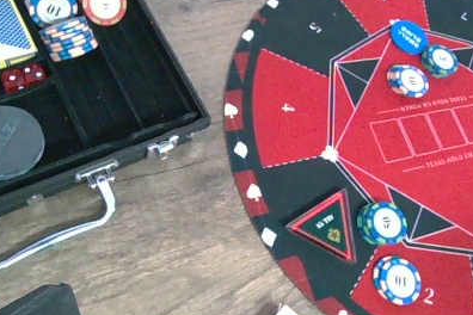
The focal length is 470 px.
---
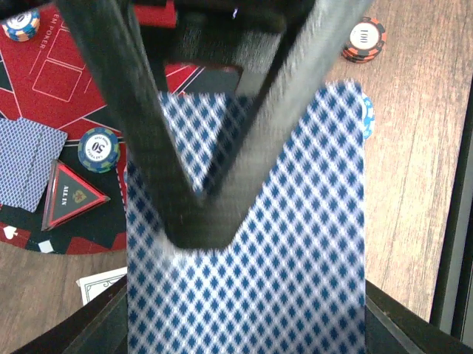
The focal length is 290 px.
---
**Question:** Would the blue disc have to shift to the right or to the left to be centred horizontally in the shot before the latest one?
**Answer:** Left

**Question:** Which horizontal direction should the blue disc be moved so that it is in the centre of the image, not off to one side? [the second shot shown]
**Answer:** Right

